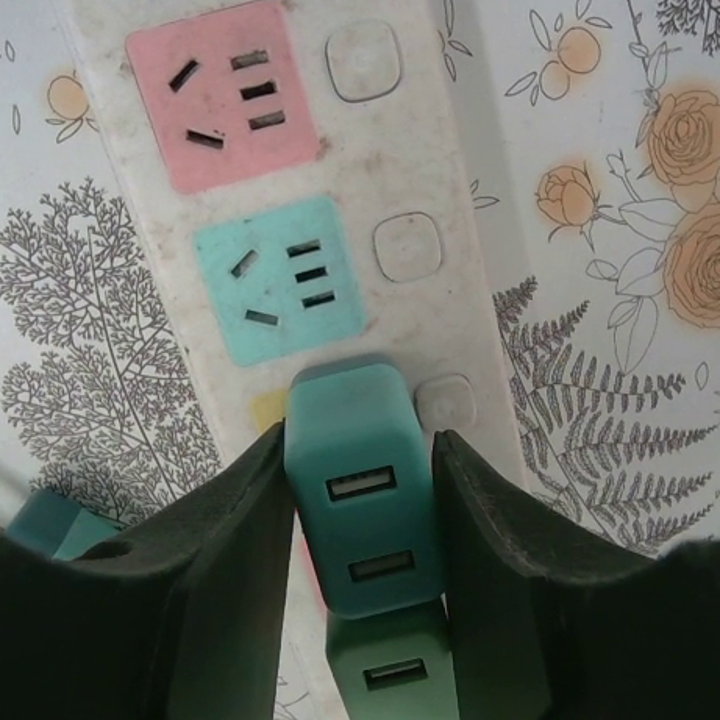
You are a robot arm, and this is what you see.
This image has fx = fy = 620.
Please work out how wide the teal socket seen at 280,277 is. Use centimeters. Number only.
3.4
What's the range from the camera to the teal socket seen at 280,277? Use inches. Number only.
5.7
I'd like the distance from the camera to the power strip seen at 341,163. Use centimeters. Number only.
13.9
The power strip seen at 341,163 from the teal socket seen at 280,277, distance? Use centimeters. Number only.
3.0
